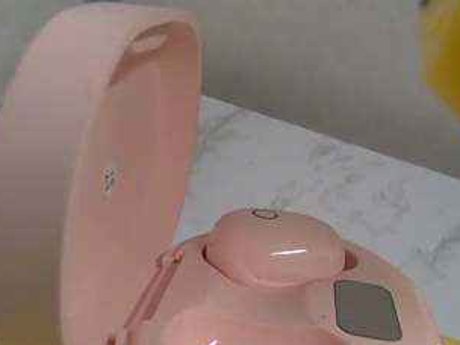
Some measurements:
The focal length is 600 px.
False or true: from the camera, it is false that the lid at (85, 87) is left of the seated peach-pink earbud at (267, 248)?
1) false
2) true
1
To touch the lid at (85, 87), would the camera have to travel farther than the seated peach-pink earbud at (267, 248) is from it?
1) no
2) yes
1
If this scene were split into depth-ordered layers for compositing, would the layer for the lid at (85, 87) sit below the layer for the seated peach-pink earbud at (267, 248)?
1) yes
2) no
2
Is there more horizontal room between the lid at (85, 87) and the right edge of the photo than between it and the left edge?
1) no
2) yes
2
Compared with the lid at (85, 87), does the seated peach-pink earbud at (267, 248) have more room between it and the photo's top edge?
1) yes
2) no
1
